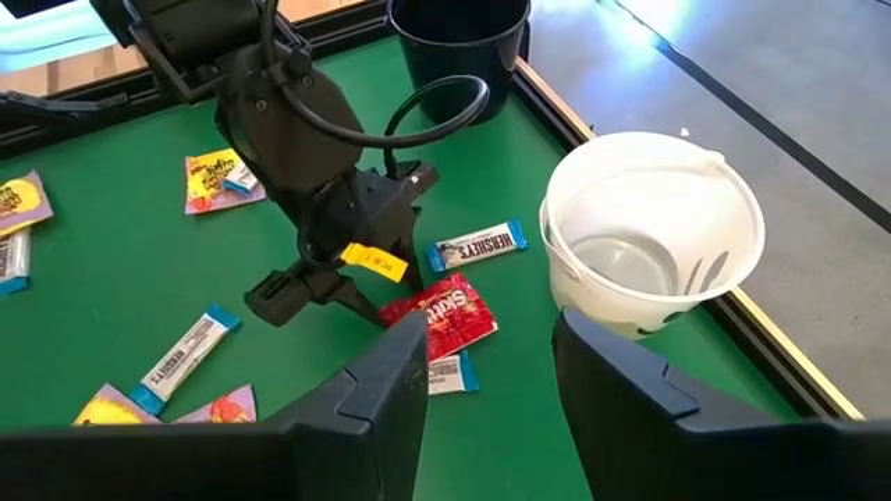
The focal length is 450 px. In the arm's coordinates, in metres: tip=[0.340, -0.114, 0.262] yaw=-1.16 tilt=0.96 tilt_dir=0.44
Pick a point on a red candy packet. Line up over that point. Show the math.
Red candy packet: pixel (462, 322)
Going straight down, the gripper lands at: (484, 481)
Gap right in the picture ~ -0.013 m
Gap up in the picture ~ 0.122 m
Picture right, in the arm's axes = (cos(yaw), sin(yaw)) = (cos(-1.16), sin(-1.16)) = (0.399, -0.917)
Picture up, in the arm's axes = (-sin(yaw), cos(yaw)) = (0.917, 0.399)
Move = gap right * picture right + gap up * picture up = -0.013 * (0.399, -0.917) + 0.122 * (0.917, 0.399) = (0.107, 0.061) m
Target = tip + move = (0.340, -0.114) + (0.107, 0.061) = (0.447, -0.053) m
Length of the move = sqrt(0.107**2 + 0.061**2) = 0.123 m
Lined up already (within 0.02 m)? 0.123 >= 0.02, so no
